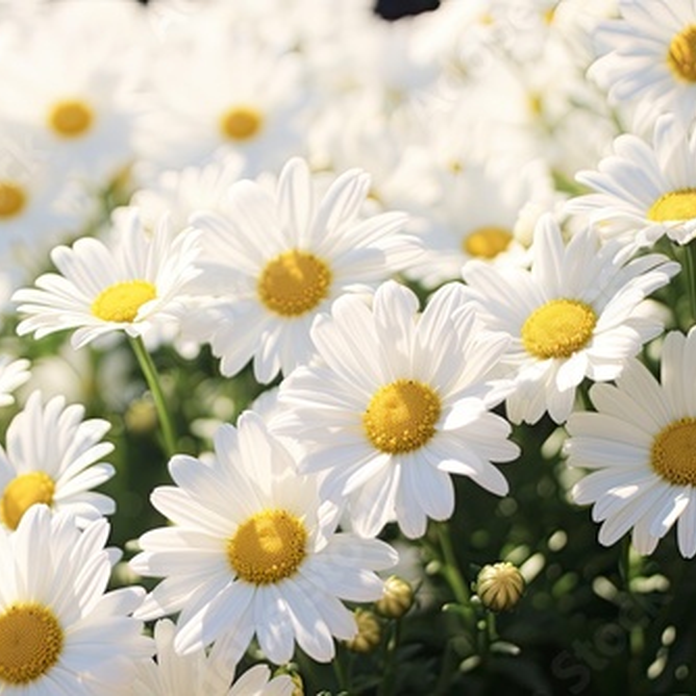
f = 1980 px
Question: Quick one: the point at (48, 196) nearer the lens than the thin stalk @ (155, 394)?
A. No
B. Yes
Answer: A.

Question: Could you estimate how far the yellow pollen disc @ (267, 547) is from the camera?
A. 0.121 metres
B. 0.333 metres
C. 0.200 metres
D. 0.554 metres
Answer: B.

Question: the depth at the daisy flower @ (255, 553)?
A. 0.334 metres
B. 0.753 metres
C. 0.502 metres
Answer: A.

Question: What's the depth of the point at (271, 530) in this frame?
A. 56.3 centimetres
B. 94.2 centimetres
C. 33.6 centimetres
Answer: C.

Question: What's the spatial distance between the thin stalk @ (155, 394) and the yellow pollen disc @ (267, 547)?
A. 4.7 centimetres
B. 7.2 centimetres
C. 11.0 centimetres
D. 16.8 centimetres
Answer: A.

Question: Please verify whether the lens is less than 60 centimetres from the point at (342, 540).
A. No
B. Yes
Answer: B.

